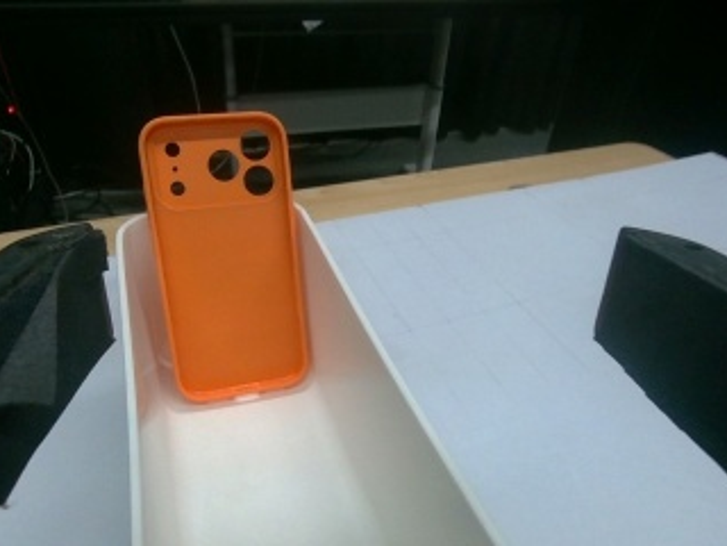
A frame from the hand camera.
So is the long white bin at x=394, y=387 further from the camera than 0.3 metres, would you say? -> no
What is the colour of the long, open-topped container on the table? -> The container is white.
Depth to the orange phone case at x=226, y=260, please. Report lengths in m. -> 0.3 metres
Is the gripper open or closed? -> The gripper is open.
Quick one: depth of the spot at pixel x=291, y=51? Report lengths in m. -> 1.7 metres
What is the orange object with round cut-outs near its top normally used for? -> Protecting a mobile phone
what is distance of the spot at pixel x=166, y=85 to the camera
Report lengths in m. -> 1.5 metres
